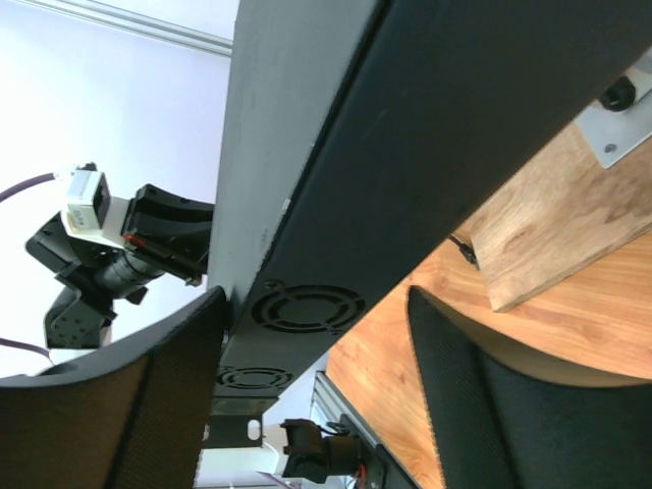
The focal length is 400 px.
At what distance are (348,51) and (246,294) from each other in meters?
0.079

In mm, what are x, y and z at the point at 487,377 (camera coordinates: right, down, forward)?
(34, 28, 81)

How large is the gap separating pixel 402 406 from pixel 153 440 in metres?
0.576

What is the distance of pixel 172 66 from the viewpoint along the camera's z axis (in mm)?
868

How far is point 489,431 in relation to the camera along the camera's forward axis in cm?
8.0

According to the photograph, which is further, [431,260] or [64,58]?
[64,58]

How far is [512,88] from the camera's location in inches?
2.61

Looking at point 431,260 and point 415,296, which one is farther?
point 431,260

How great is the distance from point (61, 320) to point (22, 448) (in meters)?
0.463

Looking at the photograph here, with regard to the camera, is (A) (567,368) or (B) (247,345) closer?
(A) (567,368)

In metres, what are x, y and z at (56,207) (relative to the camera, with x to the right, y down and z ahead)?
(-0.549, -0.073, 0.809)

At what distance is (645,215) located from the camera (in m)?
0.294

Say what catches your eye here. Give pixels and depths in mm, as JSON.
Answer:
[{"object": "round fan vents", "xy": [306, 306], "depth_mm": 127}]

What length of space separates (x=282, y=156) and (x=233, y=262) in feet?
0.222

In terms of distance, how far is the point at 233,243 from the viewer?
0.161 m

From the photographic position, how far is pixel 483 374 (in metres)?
0.083

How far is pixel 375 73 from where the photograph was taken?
0.062 metres

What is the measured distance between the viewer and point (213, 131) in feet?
2.947
